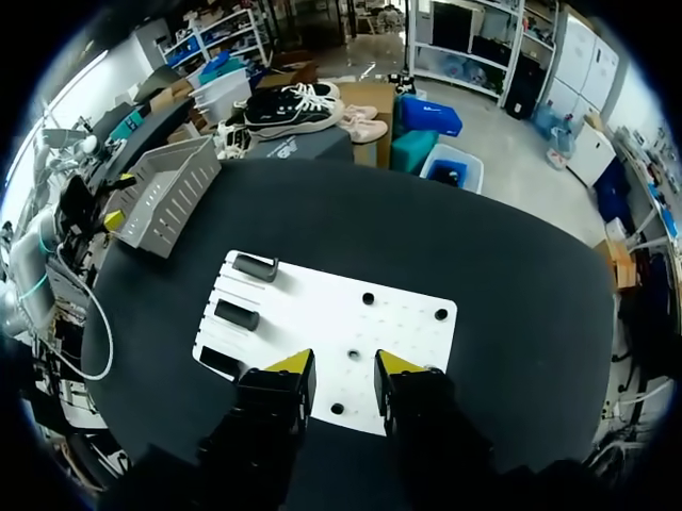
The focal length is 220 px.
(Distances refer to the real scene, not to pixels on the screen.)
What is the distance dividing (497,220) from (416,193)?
0.131 meters

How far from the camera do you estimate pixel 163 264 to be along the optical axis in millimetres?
303

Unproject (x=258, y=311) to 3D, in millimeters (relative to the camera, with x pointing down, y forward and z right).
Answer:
(52, 246, -102)

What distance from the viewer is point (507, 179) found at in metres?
1.248

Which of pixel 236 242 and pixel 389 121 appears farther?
pixel 389 121

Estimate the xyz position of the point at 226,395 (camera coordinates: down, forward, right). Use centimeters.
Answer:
(15.8, 21.6, -14.7)

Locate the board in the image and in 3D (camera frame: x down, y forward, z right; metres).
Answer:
(309, 319), at (0.057, 0.238, -0.039)

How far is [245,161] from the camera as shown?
0.378 metres

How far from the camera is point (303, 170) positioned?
342 millimetres

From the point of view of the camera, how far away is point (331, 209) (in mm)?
302

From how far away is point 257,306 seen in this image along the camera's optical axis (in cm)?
24.9

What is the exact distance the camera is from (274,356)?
0.225m

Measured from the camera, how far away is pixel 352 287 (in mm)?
248

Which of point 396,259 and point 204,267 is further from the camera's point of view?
point 204,267

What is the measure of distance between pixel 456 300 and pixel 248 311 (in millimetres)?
235

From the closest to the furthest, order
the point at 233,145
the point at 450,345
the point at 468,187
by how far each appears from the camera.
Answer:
the point at 450,345 → the point at 233,145 → the point at 468,187

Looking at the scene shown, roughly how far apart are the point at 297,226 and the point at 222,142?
702mm

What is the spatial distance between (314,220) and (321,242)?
0.036 m
